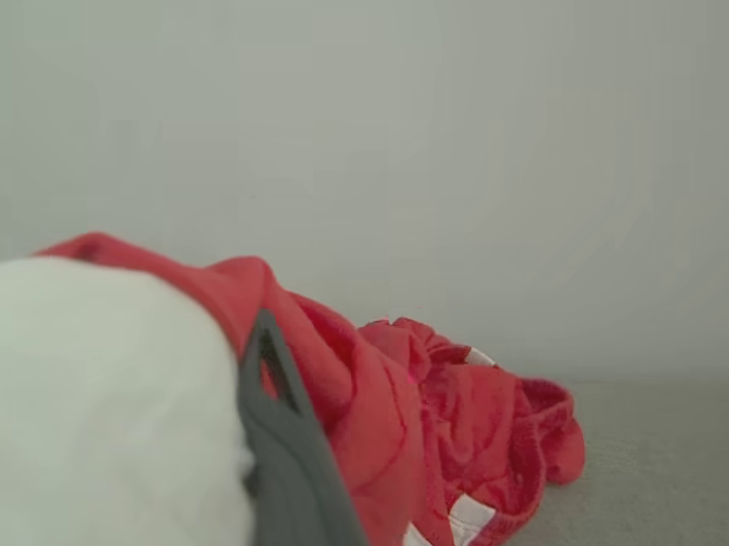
Given the surface at (x=551, y=274) and the surface at (x=154, y=67), return the one closer to the camera. Answer in a sentence. Of the surface at (x=551, y=274) and the surface at (x=154, y=67), the lower depth value goes to the surface at (x=154, y=67).
Camera-to-surface at (x=701, y=47) range? Answer in a sentence. From the lens, the surface at (x=701, y=47) is about 54cm away.
Is the separation between the surface at (x=531, y=206) and the camera under 30cm? No
I'd like the distance from the camera to the surface at (x=524, y=107). Answer in a sentence. The camera is separated from the surface at (x=524, y=107) by 54cm.
How far away does the surface at (x=710, y=128) sit from the point where this was shot? Answer in a sentence. The photo places the surface at (x=710, y=128) at a depth of 57cm.
What depth does the camera see the surface at (x=7, y=152) at? Answer in a sentence. From where the picture was taken, the surface at (x=7, y=152) is about 48cm away.
How distant is the surface at (x=531, y=206) from the surface at (x=154, y=67)? Answer in a sentence. The direct distance between the surface at (x=154, y=67) and the surface at (x=531, y=206) works out to 37cm.
how far apart the surface at (x=701, y=47) and the surface at (x=524, y=107)
Answer in a sentence. Measured point to point, the surface at (x=701, y=47) and the surface at (x=524, y=107) are 15cm apart.
